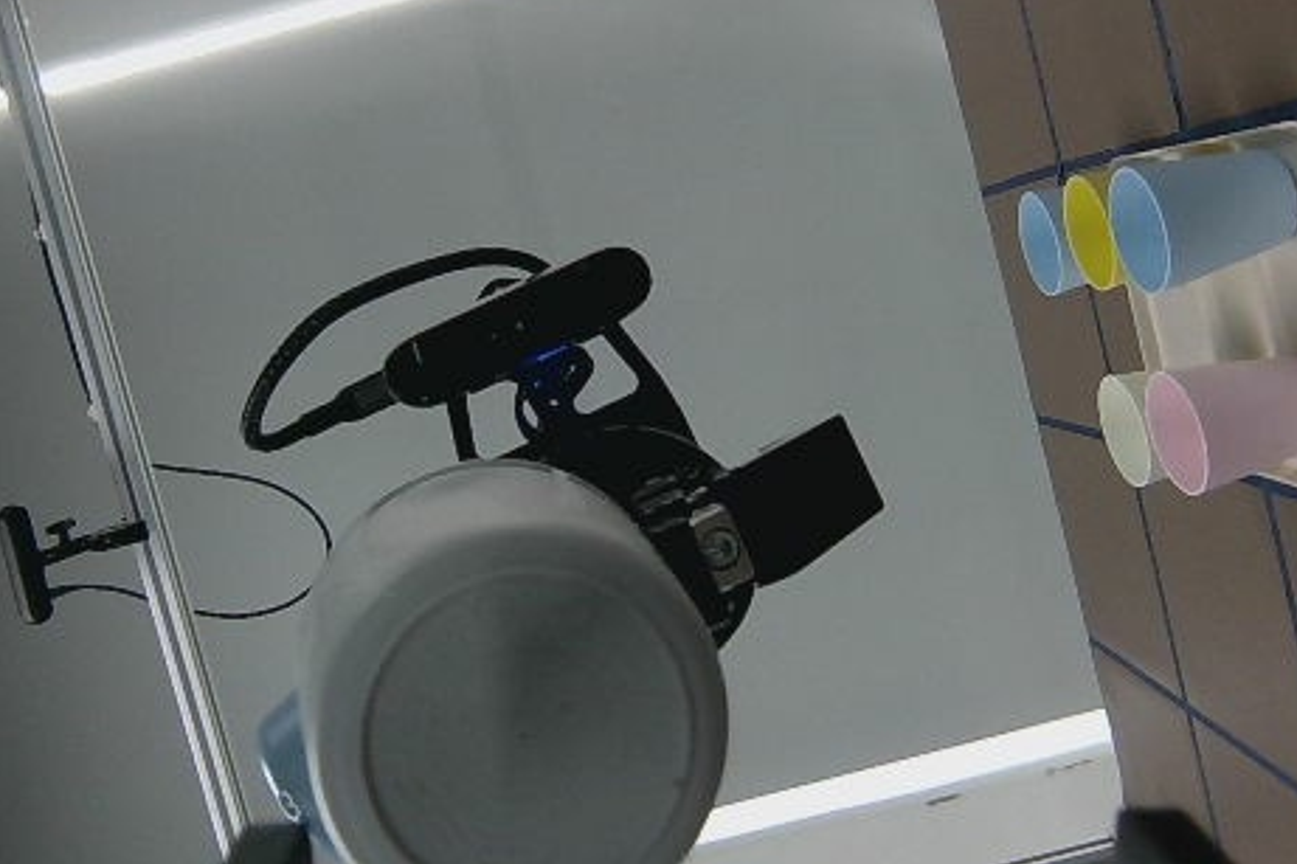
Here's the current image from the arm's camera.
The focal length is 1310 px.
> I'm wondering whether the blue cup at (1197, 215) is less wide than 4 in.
Yes.
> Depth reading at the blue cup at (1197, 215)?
Approximately 28.9 in.
